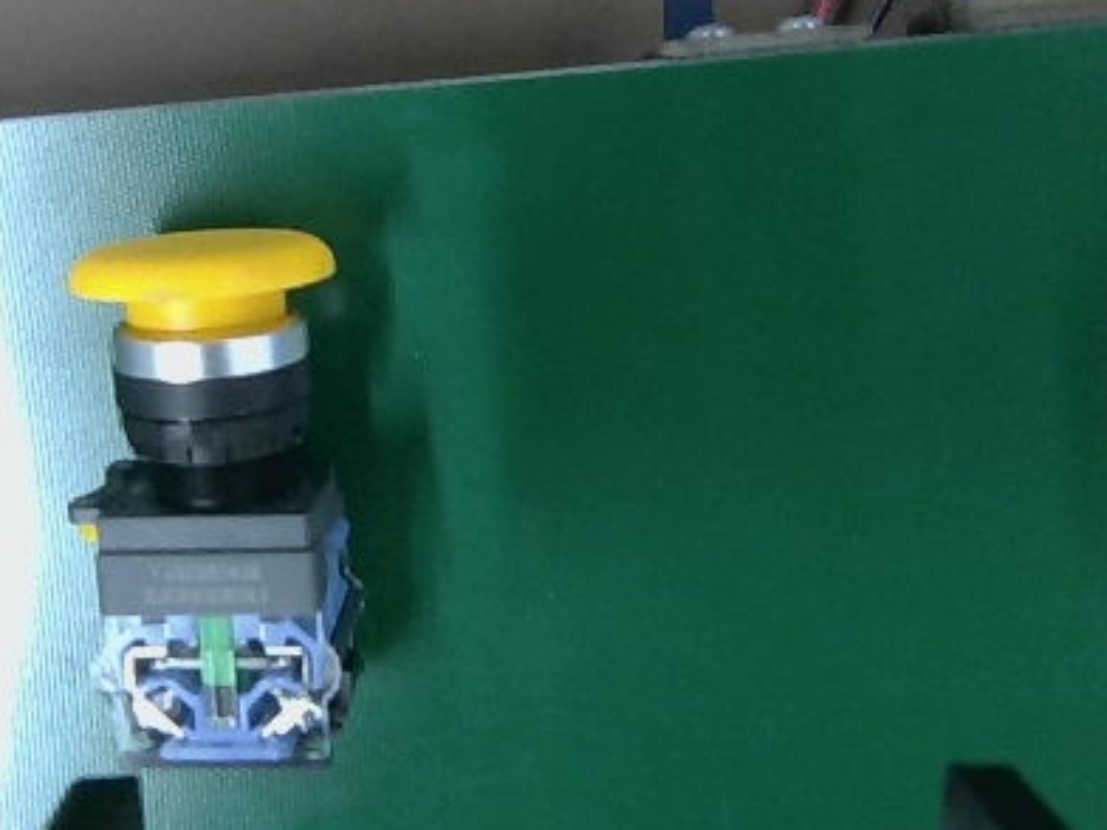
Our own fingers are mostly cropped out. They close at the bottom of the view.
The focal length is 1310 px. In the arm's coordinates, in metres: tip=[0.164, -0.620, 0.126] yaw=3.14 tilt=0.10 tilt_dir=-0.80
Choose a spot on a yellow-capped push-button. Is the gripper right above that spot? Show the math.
Yellow-capped push-button: at (210, 283)
Going straight down, the gripper lands at: (536, 663)
Offset right in the picture ≈ -0.045 m
Offset up in the picture ≈ 0.064 m
Picture right, in the arm's axes = (cos(yaw), sin(yaw)) = (cos(3.14), sin(3.14)) = (-1.000, 0.002)
Picture up, in the arm's axes = (-sin(yaw), cos(yaw)) = (-0.002, -1.000)
Move = offset right × picture right + offset up × picture up = -0.045 × (-1.000, 0.002) + 0.064 × (-0.002, -1.000) = (0.045, -0.064) m
New position = tip + move = (0.164, -0.620) + (0.045, -0.064) = (0.209, -0.684) m
Distance to move = √(0.045² + (-0.064)²) = 0.078 m
Lined up (within 0.02 m)? 0.078 ≥ 0.02, so no
